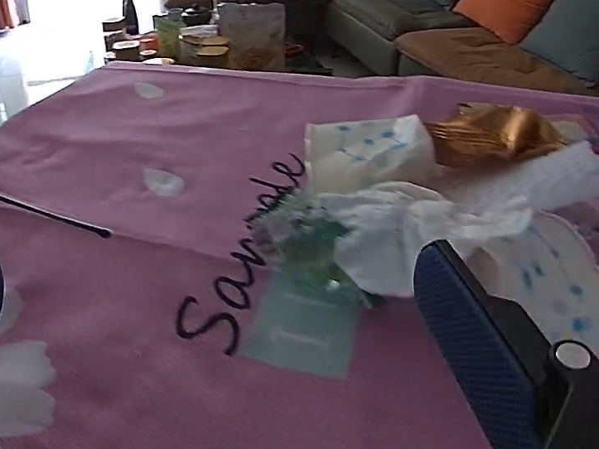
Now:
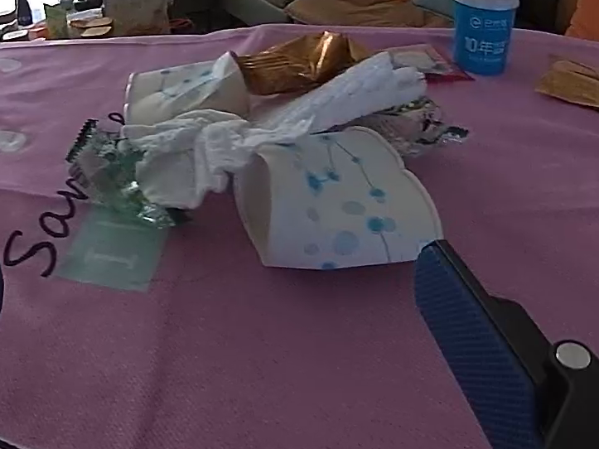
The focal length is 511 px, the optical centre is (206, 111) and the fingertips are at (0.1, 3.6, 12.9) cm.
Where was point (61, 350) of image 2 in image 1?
[255, 442]
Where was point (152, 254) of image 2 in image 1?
[346, 337]
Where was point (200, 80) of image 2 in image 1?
[384, 144]
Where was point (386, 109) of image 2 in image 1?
[583, 200]
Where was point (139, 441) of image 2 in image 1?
out of view
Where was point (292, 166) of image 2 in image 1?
[510, 261]
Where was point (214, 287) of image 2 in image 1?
[412, 378]
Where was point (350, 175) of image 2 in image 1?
[551, 269]
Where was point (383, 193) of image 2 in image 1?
[581, 290]
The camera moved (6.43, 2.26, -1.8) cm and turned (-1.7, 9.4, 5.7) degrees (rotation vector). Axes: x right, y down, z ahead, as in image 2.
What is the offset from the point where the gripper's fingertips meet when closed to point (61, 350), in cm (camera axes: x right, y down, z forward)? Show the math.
Match in image 1: (255, 442)
Lens distortion: too large to triangulate
Estimated depth ~ 19.0 cm
Right of the camera ~ -6.0 cm
Down from the camera ~ 9.9 cm
From the fingertips = (right, down, depth) - fingertips = (-6.0, 9.9, 19.0) - (0.1, 3.6, 12.9) = (-6.1, 6.3, 6.1) cm
Would the fingertips close on that exact spot? no
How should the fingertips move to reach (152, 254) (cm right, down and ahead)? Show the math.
Match in image 1: (346, 337)
Lens distortion: too large to triangulate
Estimated depth ~ 24.2 cm
Right of the camera ~ -2.6 cm
Down from the camera ~ 7.0 cm
From the fingertips = (right, down, depth) - fingertips = (-2.6, 7.0, 24.2) - (0.1, 3.6, 12.9) = (-2.7, 3.4, 11.3) cm
Would the fingertips close on that exact spot? no
